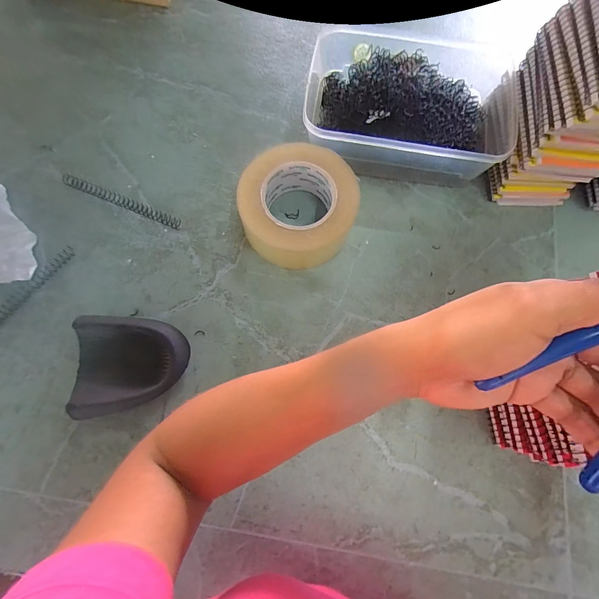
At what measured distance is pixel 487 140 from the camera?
39.3 cm

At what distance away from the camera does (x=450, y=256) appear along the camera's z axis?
1.240 feet

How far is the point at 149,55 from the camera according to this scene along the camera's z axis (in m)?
0.468

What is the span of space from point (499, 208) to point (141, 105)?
0.500 m

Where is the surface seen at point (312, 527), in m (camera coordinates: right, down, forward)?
(0.013, 0.220, 0.307)

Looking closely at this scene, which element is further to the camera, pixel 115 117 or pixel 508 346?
pixel 115 117

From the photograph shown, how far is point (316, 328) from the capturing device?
1.161 ft

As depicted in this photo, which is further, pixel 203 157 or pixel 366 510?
pixel 203 157

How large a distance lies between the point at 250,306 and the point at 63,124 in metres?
0.388

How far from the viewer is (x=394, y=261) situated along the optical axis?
0.378 meters

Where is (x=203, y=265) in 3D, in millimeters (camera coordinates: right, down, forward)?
(-112, -40, 372)

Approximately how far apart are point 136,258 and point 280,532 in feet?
1.090

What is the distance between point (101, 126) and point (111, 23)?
0.185 m

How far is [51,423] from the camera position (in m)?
0.331

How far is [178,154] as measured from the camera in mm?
416

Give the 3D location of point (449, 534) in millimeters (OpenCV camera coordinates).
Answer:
(144, 228, 306)

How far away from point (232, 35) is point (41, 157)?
1.068ft

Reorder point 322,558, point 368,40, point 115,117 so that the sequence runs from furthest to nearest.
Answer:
point 115,117 > point 368,40 > point 322,558

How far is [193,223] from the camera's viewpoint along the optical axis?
1.270 feet

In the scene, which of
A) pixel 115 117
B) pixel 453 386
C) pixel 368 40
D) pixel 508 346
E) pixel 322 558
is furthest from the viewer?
pixel 115 117

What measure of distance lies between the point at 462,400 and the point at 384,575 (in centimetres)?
24.1

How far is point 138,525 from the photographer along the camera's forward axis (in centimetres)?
18.6

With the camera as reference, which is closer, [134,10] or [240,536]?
[240,536]
